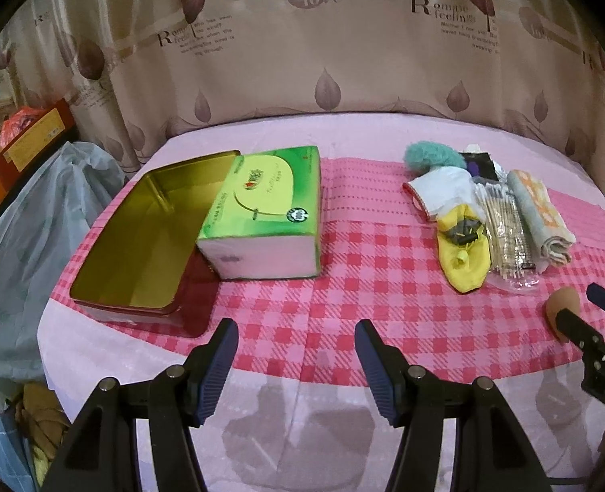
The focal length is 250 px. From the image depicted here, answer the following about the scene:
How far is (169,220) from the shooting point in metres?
0.316

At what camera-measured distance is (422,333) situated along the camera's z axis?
0.171 m

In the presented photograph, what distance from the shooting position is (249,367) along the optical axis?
0.563 feet

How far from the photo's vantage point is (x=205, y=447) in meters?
0.127

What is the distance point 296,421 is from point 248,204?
0.563ft

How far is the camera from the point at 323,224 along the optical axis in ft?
0.867

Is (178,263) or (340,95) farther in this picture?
(340,95)

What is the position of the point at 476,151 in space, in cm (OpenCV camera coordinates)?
(24.8, -13.7, 26.9)

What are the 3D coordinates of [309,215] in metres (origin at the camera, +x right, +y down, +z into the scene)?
(0.005, -0.023, 0.185)

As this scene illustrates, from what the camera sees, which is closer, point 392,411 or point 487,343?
point 392,411

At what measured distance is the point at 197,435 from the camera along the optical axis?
5.26 inches

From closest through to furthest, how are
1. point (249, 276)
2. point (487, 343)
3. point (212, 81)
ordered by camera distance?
point (487, 343) < point (249, 276) < point (212, 81)

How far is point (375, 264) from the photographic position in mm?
220

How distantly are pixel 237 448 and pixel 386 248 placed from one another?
216 millimetres

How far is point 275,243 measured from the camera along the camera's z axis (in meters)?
0.188

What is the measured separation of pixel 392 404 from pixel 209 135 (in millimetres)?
590

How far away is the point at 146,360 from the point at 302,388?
146 mm

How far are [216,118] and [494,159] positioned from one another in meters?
0.625

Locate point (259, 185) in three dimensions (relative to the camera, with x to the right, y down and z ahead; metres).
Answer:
(-0.037, -0.053, 0.211)

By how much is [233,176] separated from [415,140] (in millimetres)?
318

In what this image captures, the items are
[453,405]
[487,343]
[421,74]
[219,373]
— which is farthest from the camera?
[421,74]

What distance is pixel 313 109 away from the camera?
1.635ft

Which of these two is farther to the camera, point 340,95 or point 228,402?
point 340,95
